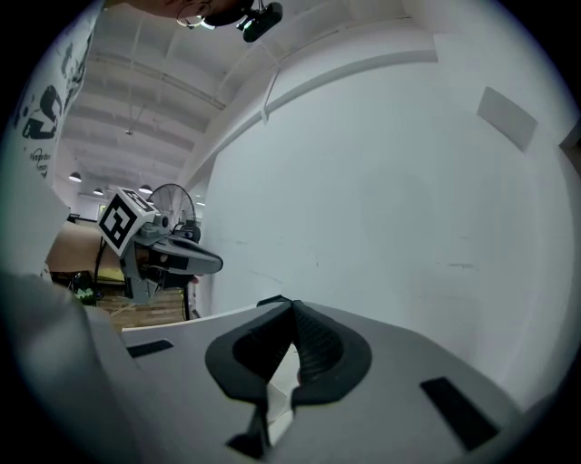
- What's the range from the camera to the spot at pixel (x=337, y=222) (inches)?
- 20.0 inches
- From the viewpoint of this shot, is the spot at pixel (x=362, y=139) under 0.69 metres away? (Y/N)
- Y
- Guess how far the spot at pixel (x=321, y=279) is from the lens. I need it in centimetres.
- 51.4 centimetres
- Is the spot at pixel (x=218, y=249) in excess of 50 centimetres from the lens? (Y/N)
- Y
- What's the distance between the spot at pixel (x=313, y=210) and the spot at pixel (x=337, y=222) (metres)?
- 0.121 metres
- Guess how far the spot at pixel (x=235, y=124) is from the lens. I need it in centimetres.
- 130.6 centimetres
